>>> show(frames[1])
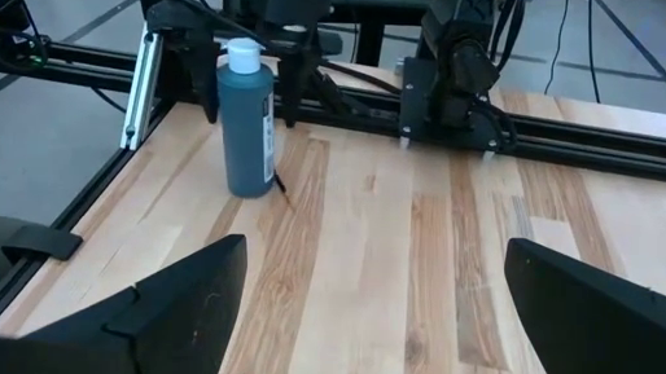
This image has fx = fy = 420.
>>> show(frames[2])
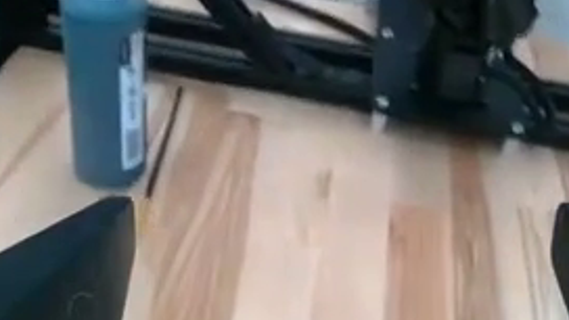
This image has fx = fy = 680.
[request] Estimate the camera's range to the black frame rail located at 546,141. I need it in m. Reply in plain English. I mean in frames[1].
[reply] Approximately 0.549 meters.
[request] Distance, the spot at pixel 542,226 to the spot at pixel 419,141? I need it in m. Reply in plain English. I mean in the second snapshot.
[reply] approx 0.114 meters
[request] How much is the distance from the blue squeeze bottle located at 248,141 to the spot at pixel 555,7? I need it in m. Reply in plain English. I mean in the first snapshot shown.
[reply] My estimate is 4.139 meters.
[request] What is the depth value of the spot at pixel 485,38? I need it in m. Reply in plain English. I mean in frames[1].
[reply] Around 0.449 meters.
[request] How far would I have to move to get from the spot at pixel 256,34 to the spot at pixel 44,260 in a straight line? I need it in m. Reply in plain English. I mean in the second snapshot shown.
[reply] approx 0.468 meters
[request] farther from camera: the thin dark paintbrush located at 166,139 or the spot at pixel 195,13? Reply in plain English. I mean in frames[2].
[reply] That would be the spot at pixel 195,13.
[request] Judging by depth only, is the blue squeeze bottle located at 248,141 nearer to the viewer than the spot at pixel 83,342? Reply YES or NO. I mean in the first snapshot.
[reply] NO.
